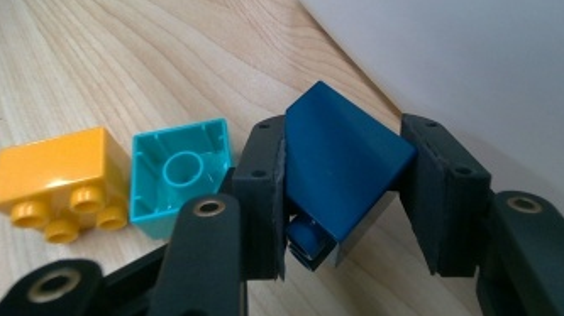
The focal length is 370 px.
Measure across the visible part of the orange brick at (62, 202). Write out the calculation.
True size ~ 3.5 cm
Edge pixels: (48, 139), (71, 240)
Size in pixels = sqrt((71 - 48)**2 + (240 - 139)**2) = 104 px
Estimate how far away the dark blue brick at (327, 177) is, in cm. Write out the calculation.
True size ~ 2.7 cm
Edge pixels: (284, 137), (366, 214)
Size in pixels = sqrt((366 - 284)**2 + (214 - 137)**2) = 112 px
Depth = focal length * true size / size in pixels = 370 * 2.7 / 112 = 8.9 cm
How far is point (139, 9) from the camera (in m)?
0.20
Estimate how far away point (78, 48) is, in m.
0.18
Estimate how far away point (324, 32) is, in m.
0.19
